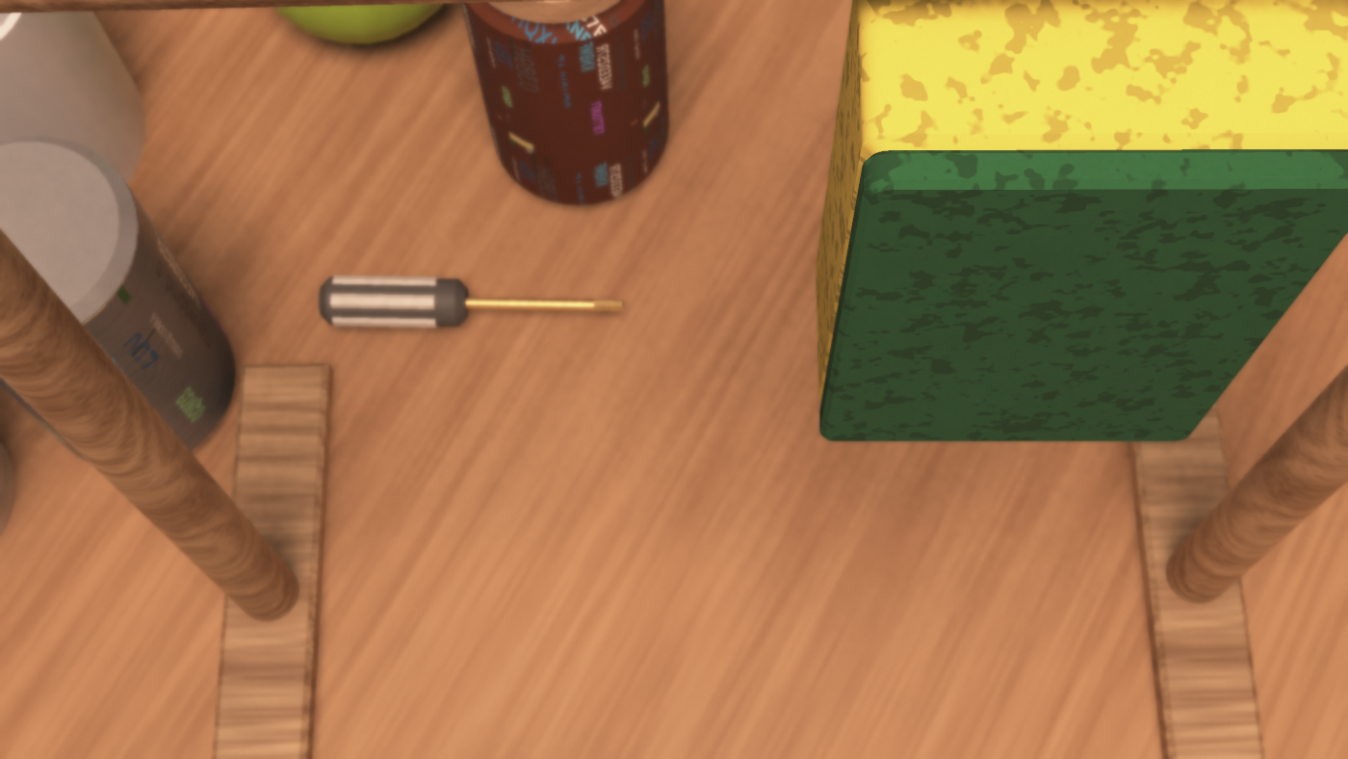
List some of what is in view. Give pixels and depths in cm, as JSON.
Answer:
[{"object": "screwdriver", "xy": [424, 301], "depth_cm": 61.1}]

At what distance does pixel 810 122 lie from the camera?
0.652 m

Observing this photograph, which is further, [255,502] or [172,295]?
[255,502]

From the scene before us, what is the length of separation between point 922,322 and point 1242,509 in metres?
0.247

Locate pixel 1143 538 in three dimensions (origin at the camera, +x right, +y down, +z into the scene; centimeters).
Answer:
(15.3, 5.2, 58.6)

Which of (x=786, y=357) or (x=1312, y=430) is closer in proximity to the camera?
(x=1312, y=430)

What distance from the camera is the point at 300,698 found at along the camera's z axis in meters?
0.569

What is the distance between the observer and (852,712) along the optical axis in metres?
0.577

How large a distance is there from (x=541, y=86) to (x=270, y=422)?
14.8cm

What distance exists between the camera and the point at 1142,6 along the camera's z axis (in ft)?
0.822

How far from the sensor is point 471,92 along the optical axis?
2.163 ft

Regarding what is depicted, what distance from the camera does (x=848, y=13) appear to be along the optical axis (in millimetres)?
668

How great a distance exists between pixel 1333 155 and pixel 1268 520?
0.878 feet

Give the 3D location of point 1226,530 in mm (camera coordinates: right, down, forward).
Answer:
(159, 43, 515)

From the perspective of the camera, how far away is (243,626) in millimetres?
578

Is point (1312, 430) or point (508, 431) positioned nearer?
point (1312, 430)

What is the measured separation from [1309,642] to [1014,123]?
39.2cm

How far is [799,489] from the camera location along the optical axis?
603 millimetres
